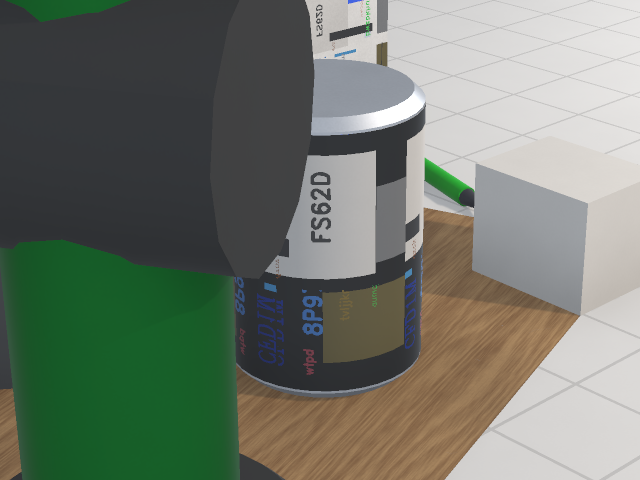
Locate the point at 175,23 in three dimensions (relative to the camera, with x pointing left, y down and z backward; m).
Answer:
(0.032, -0.048, -0.342)

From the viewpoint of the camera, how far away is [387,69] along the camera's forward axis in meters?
0.573

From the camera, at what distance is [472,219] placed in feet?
2.362

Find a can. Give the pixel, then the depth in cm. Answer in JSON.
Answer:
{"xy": [345, 245], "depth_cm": 54.1}

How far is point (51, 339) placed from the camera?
0.381 m

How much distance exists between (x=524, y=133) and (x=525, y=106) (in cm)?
4.4

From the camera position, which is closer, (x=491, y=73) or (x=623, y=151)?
(x=623, y=151)

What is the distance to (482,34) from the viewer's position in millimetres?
995

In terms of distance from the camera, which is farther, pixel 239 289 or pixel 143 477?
pixel 239 289

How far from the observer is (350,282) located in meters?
0.548

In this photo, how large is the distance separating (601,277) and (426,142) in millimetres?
205

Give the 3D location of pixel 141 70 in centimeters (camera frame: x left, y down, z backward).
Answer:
(4.0, -3.8, -34.1)

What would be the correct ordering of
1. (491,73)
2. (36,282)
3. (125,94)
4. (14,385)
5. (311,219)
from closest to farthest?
1. (125,94)
2. (36,282)
3. (14,385)
4. (311,219)
5. (491,73)

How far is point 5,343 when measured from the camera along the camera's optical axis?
22.46 inches

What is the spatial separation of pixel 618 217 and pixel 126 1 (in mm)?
326

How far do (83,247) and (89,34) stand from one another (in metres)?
0.053

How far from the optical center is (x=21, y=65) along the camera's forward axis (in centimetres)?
34.8

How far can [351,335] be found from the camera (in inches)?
21.91
